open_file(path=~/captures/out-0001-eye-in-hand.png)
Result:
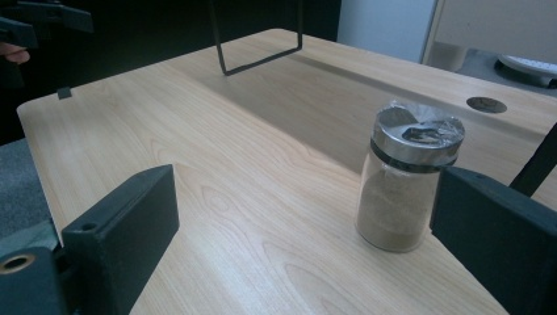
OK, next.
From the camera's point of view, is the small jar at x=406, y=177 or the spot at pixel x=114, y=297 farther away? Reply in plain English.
the small jar at x=406, y=177

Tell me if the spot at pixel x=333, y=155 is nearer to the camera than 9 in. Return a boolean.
false

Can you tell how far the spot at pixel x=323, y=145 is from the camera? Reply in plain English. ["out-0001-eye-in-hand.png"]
It's about 16.3 in away.

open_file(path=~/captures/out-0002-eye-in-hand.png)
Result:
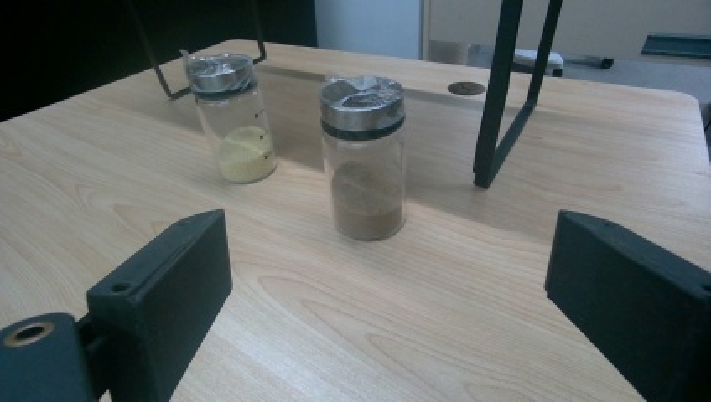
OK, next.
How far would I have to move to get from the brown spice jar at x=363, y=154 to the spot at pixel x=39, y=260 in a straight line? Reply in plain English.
Around 12.7 in.

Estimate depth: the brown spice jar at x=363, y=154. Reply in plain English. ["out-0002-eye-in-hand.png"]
Somewhere near 10.9 in.

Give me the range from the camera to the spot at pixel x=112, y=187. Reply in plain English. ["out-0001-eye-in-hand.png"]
The depth is 14.4 in.

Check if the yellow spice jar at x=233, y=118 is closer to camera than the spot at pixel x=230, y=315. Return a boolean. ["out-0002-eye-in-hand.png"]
false

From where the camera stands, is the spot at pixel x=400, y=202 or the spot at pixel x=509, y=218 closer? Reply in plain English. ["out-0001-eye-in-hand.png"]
I'd say the spot at pixel x=509, y=218.

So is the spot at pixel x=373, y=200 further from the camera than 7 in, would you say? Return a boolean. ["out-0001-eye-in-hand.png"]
true

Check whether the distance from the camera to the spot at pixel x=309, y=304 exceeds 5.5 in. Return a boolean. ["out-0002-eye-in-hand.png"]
true

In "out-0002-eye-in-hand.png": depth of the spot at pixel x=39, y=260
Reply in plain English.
About 13.4 in from the camera.

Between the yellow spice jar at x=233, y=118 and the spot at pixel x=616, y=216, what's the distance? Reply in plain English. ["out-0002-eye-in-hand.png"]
Close to 14.7 in.

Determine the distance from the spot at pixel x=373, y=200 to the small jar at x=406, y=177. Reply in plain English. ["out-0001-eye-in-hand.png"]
That's roughly 1.5 in.

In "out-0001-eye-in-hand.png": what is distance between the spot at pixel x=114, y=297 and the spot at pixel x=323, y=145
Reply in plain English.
Estimated: 14.6 in.

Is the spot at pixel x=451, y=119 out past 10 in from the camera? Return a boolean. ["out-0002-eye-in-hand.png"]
true

